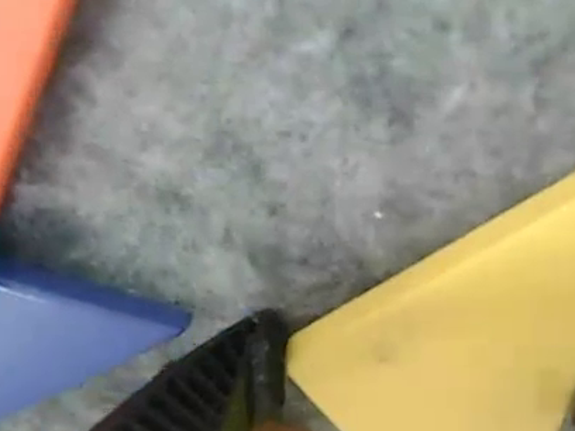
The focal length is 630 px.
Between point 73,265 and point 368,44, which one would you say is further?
point 73,265

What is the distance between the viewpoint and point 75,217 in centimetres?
10.8

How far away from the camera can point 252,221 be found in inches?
4.11

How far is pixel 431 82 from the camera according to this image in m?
0.092

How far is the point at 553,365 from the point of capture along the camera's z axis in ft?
0.343

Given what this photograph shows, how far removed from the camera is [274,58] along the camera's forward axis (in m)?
0.093

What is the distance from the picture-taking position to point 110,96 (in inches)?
3.87

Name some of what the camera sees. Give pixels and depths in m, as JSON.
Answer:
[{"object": "yellow triangle", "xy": [495, 333], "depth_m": 0.103}]

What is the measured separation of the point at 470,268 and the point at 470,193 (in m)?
0.012

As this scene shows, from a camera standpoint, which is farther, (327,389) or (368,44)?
(327,389)

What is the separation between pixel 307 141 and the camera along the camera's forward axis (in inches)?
3.84

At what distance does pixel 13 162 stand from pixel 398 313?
0.212 feet

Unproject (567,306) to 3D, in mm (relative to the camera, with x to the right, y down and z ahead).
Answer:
(45, 15, 99)

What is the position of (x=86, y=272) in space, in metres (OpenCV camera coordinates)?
(-0.035, 0.010, 0.112)

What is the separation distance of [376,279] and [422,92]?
0.032 metres

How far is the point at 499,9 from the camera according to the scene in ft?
0.286

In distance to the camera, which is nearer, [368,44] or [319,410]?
[368,44]
